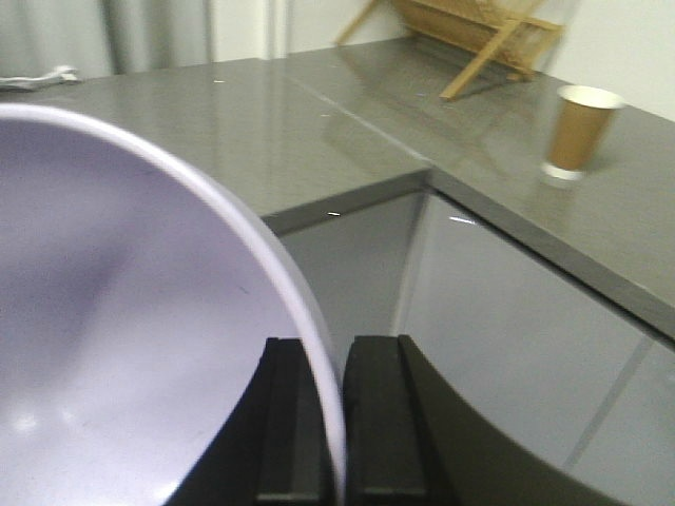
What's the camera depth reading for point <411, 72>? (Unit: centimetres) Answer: Roughly 127.8 centimetres.
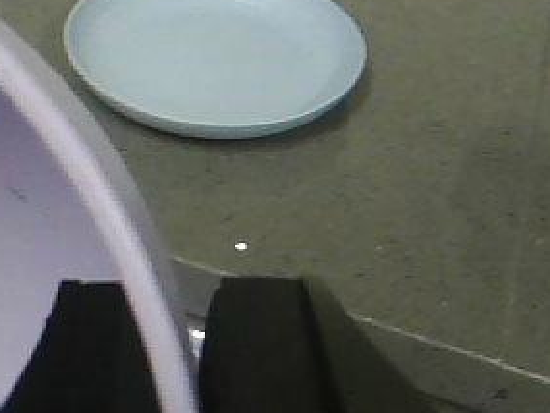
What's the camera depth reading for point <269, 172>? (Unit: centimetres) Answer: Roughly 63.8 centimetres.
